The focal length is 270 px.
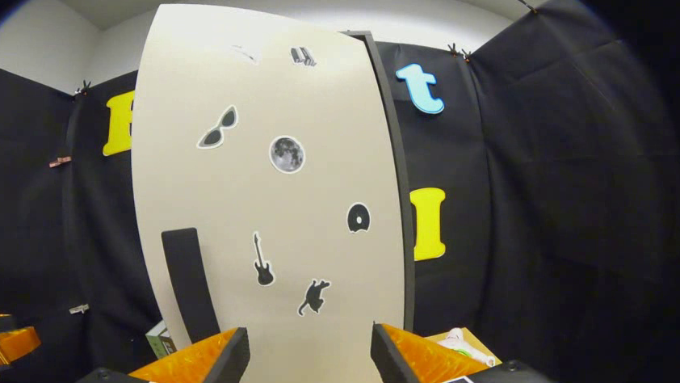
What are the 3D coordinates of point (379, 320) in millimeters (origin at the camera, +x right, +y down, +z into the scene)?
(70, 232, 368)

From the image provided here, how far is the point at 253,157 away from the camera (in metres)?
0.268

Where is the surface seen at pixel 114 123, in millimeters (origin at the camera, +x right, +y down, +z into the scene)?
(-685, -269, 553)

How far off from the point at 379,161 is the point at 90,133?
2.810 feet

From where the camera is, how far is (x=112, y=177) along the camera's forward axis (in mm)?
541

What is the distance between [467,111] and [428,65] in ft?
0.933

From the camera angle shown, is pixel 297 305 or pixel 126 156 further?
pixel 126 156

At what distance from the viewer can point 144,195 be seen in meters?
0.192

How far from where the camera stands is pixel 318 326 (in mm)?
299

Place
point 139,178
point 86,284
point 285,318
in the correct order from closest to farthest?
point 139,178 → point 285,318 → point 86,284

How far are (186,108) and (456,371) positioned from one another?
0.315 metres

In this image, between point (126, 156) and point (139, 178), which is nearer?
point (139, 178)

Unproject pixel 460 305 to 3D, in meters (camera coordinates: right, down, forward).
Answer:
(0.583, 0.571, 1.004)

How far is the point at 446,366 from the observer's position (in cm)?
8.2

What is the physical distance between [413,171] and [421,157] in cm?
7.7

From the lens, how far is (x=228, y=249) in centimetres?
24.1

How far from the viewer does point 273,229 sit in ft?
0.901

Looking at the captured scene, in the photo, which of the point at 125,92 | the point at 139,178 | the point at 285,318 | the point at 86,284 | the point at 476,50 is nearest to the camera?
the point at 139,178

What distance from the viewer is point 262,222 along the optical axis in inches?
10.53

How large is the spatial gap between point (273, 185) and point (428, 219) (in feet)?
2.682

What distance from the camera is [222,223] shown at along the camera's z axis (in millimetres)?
240

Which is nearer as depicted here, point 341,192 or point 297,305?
point 297,305

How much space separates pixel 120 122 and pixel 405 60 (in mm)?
1112
